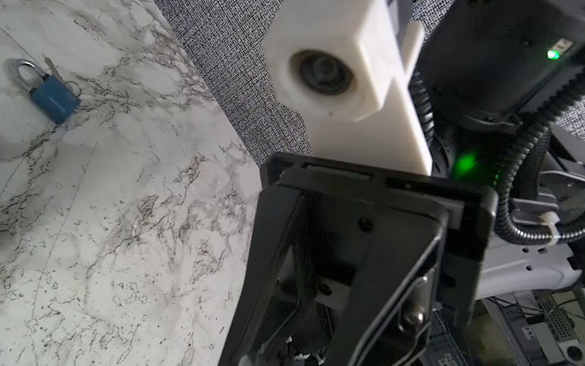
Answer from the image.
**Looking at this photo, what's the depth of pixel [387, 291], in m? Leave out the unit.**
0.122

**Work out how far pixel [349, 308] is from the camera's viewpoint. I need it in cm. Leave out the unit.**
12.1

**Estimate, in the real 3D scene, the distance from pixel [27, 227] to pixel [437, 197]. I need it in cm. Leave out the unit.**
28.1

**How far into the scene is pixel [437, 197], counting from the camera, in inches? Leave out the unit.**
5.9

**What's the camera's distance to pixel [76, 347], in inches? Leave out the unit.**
9.6

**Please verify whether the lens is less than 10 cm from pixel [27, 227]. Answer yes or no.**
No

